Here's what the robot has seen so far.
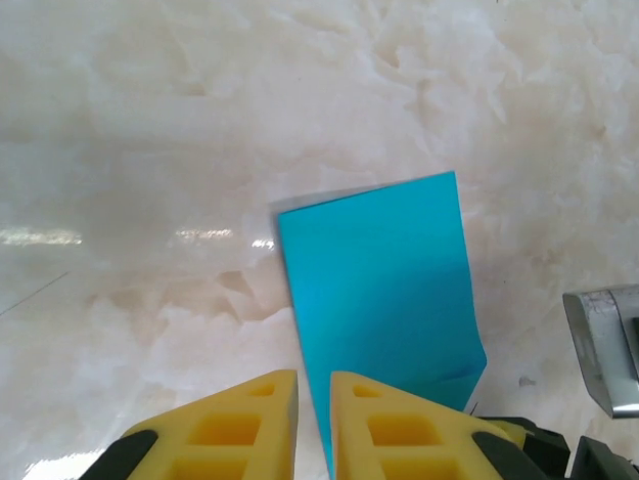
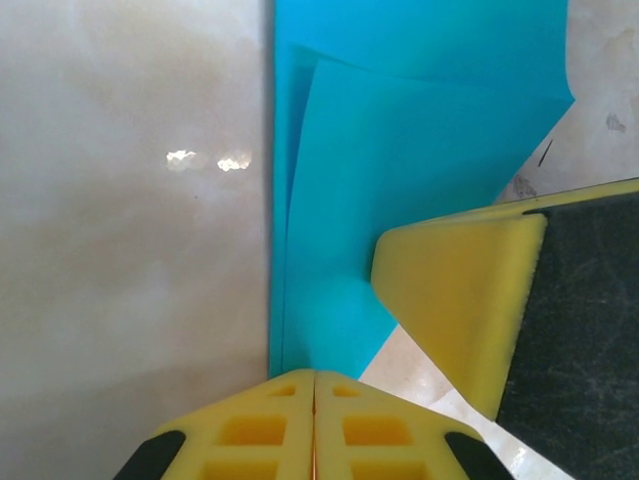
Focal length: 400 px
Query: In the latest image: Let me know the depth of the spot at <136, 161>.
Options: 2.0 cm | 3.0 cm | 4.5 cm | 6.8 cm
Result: 6.8 cm
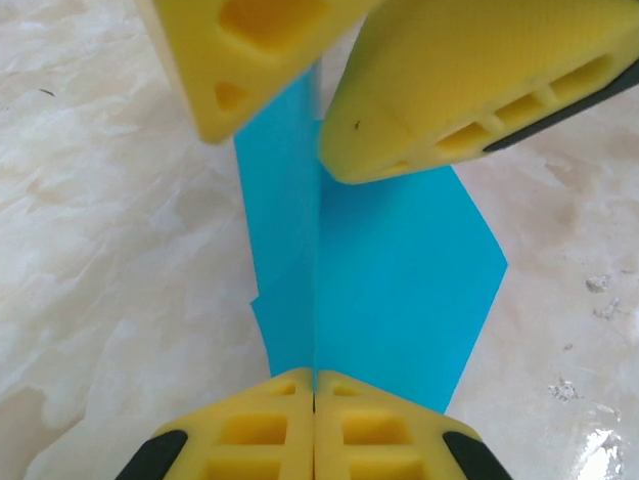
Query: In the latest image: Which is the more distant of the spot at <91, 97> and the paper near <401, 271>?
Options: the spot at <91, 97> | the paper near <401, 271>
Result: the spot at <91, 97>
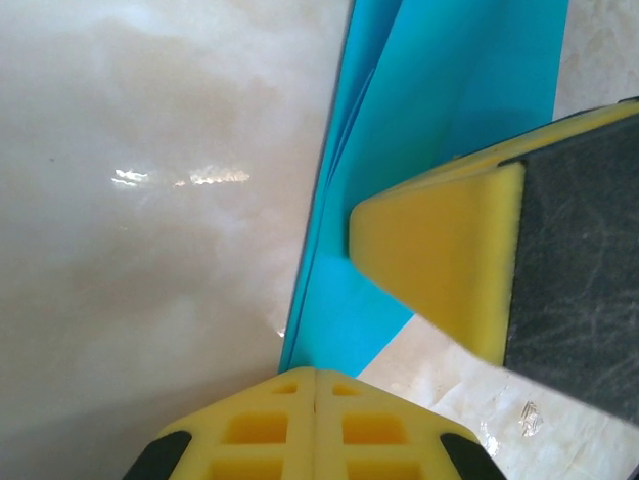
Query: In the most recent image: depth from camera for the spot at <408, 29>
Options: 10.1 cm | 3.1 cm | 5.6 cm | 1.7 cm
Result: 10.1 cm
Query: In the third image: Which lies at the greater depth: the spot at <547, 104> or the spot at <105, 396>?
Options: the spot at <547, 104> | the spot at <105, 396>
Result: the spot at <105, 396>
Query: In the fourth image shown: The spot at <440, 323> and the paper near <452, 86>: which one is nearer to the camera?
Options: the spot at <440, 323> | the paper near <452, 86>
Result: the spot at <440, 323>
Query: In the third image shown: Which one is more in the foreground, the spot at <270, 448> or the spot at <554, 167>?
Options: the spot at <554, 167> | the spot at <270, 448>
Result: the spot at <270, 448>
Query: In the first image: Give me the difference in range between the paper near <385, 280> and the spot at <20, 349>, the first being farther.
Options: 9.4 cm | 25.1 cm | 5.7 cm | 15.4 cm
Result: 5.7 cm
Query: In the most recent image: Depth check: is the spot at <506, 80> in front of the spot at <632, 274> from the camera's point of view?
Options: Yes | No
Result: No
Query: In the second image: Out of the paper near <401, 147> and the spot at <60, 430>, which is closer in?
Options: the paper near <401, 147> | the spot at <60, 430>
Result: the spot at <60, 430>
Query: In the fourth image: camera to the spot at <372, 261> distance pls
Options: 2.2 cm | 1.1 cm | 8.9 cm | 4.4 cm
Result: 8.9 cm
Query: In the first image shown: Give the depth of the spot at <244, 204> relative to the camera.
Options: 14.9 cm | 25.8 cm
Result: 14.9 cm
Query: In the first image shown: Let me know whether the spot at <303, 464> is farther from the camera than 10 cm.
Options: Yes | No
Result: Yes
